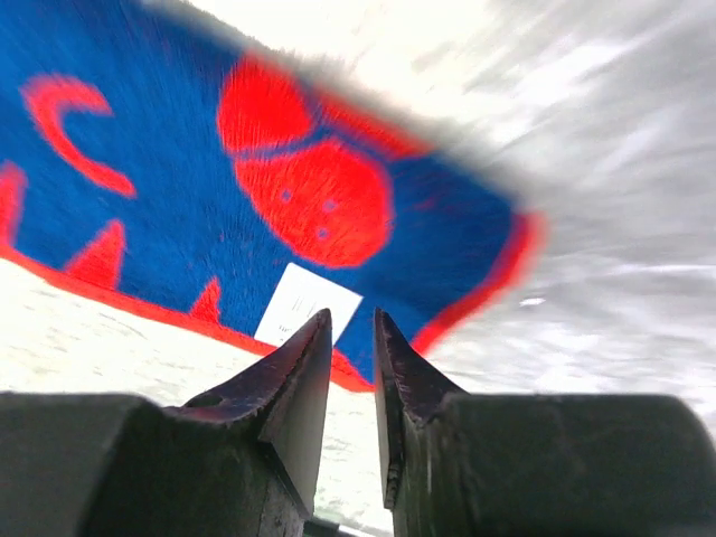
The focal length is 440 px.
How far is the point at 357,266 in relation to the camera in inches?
6.46

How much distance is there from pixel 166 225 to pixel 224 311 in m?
0.048

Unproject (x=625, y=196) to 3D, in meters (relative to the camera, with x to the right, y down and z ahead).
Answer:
(0.077, -0.021, 0.129)

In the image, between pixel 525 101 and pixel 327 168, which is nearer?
pixel 525 101

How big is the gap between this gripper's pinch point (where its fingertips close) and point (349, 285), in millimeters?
25

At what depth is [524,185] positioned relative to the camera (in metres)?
0.132

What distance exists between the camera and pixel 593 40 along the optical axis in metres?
0.105

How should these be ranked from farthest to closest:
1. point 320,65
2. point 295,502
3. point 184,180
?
point 184,180 → point 320,65 → point 295,502

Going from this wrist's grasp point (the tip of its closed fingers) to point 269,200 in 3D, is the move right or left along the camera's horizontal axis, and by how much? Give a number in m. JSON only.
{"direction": "left", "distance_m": 0.028}

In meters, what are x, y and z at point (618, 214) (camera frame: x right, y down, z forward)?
(0.077, -0.016, 0.133)

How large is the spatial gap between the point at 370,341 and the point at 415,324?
2.3 centimetres

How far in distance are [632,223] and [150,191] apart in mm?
161

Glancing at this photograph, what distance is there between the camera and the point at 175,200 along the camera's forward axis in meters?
0.157

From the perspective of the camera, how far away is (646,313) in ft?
0.515

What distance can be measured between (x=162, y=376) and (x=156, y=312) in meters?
0.057

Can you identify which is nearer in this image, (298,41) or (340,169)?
(298,41)

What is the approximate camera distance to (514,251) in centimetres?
14.8

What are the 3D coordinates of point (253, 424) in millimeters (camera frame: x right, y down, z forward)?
(-17, 23, 64)

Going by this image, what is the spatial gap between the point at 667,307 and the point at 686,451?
14.8 cm

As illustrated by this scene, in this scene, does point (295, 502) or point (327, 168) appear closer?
point (295, 502)

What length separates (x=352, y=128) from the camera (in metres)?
0.129

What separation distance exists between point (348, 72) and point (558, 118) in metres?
0.058

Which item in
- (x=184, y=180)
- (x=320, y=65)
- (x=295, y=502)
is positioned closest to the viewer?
(x=295, y=502)

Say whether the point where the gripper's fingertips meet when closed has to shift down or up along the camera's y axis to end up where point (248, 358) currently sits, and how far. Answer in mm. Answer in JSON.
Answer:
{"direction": "down", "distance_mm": 27}

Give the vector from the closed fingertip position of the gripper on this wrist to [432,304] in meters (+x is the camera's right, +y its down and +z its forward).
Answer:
(0.031, -0.003, 0.022)

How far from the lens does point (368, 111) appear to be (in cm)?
12.5

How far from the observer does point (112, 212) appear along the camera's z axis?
165 millimetres
